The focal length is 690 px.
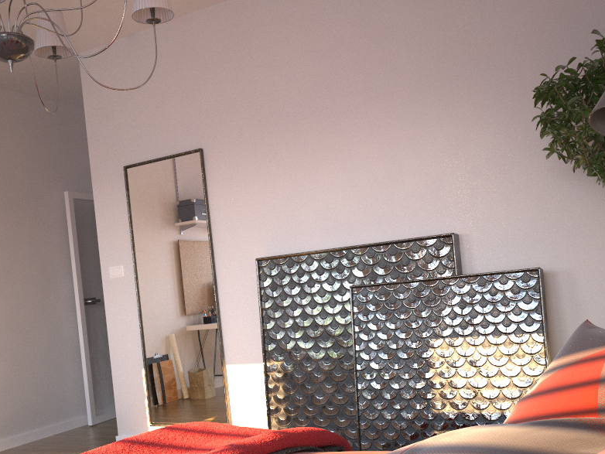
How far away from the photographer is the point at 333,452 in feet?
6.73

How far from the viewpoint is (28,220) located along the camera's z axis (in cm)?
570

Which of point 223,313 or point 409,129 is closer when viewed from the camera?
point 409,129

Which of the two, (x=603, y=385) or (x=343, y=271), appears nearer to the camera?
(x=603, y=385)

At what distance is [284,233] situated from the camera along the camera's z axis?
14.0 ft

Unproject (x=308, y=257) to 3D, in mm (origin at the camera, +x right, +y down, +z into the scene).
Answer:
(34, 186, 4105)

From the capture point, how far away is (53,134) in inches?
240

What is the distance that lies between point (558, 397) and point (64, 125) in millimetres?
5669

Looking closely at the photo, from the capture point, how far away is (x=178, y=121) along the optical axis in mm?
4677

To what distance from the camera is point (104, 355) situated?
20.0 ft

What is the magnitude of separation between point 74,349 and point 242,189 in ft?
8.48

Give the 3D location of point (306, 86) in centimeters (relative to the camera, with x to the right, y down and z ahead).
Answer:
(2, -85, 423)

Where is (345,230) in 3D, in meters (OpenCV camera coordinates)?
(0.25, 0.02, 4.09)

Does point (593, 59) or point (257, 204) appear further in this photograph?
point (257, 204)

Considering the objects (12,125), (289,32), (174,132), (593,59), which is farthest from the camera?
(12,125)

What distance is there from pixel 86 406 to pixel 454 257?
384 cm

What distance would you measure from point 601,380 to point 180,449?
1251mm

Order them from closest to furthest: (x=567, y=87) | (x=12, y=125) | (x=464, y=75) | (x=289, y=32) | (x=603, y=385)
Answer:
1. (x=603, y=385)
2. (x=567, y=87)
3. (x=464, y=75)
4. (x=289, y=32)
5. (x=12, y=125)

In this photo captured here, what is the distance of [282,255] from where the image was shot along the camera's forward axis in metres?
4.17

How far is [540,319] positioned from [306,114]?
1815 millimetres

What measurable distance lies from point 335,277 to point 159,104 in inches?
70.5

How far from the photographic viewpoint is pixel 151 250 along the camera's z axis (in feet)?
15.6

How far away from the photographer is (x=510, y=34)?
369 centimetres
